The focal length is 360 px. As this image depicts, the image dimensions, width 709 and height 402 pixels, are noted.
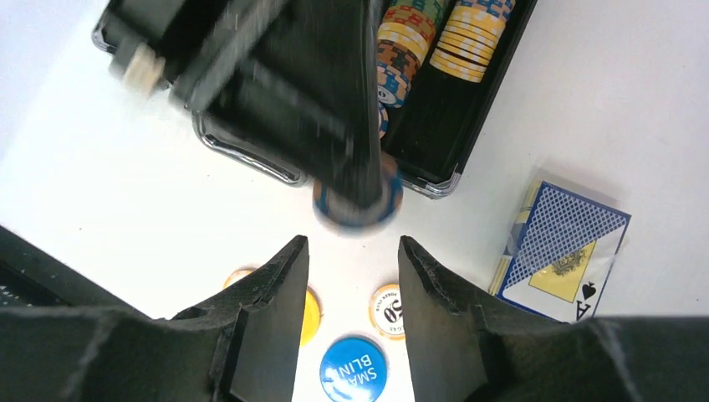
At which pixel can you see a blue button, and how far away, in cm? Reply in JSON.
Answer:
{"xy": [353, 368], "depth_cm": 26.7}

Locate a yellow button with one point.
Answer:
(312,316)

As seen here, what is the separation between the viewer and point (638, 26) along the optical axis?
0.915 ft

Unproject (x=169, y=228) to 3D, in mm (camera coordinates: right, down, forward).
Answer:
(-154, 22, 293)

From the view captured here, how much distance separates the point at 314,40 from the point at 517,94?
0.222m

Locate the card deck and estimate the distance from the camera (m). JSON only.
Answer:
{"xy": [564, 252], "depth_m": 0.247}

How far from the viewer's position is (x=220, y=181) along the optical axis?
0.964 ft

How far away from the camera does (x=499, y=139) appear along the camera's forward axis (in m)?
0.279

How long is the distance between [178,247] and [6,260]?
0.158 meters

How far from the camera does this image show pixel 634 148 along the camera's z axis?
10.64 inches

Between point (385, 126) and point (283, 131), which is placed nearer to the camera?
point (283, 131)

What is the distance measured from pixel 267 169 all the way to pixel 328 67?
0.589 ft

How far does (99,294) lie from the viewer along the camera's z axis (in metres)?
0.294

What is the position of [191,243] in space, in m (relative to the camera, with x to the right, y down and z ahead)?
(-0.135, 0.034, 0.291)

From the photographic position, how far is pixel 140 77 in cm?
8.8

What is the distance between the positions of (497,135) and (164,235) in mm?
278

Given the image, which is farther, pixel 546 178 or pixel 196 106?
pixel 546 178

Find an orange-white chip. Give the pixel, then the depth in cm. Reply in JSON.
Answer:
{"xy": [390, 311], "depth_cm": 26.6}

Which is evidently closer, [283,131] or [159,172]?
[283,131]

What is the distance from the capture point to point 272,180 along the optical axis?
29.0 cm

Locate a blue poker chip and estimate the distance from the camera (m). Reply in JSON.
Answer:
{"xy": [354, 215], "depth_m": 0.150}

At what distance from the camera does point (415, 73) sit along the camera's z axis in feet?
0.841
